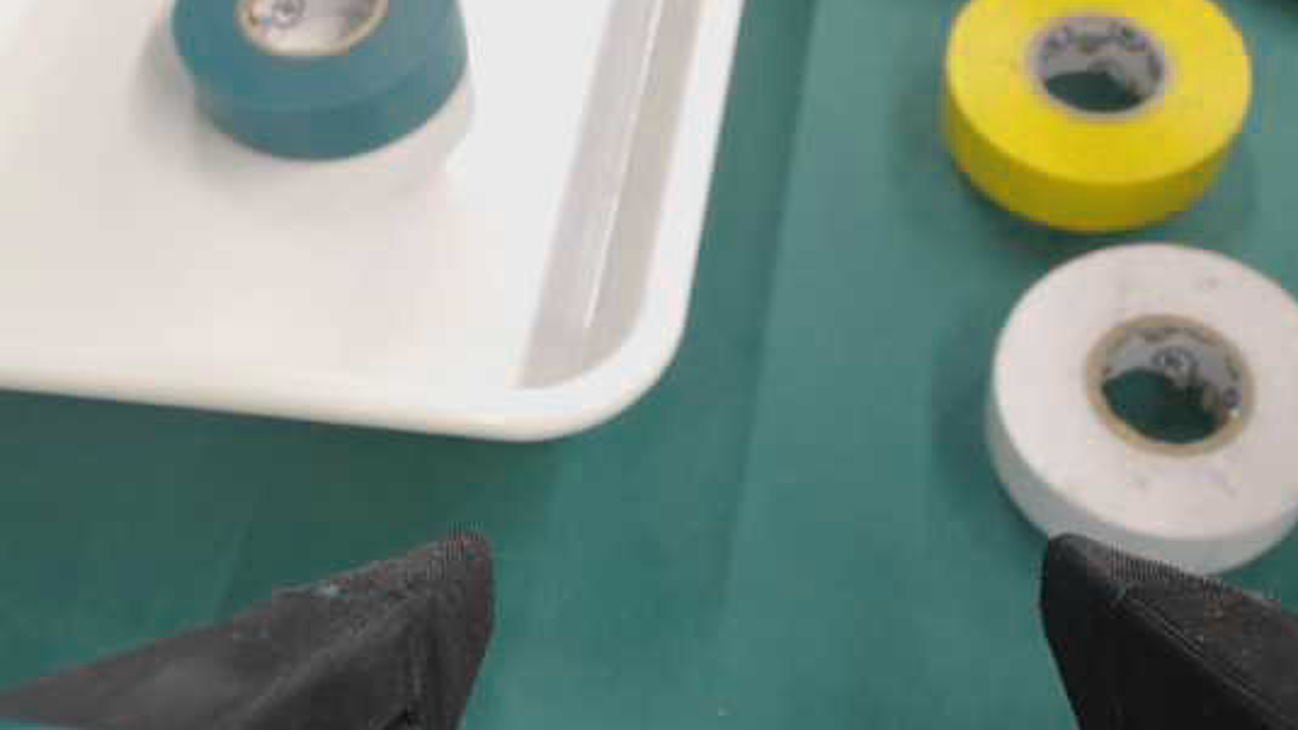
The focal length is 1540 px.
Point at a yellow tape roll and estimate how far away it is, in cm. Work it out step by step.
Pixel: (1071, 168)
Endpoints: (947, 94), (1250, 94)
Size in pixels = 1250 - 947 = 303 px
Actual size ~ 7.5 cm
Distance = focal length * actual size / size in pixels = 1540 * 7.5 / 303 = 38.1 cm
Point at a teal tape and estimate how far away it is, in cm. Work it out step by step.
Pixel: (326, 49)
Endpoints: (178, 49), (467, 49)
Size in pixels = 467 - 178 = 289 px
Actual size ~ 7.1 cm
Distance = focal length * actual size / size in pixels = 1540 * 7.1 / 289 = 37.8 cm
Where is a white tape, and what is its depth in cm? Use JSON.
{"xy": [1194, 316], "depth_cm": 34.9}
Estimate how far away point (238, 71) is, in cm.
37.8
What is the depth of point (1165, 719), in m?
0.127
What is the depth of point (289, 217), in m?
0.386
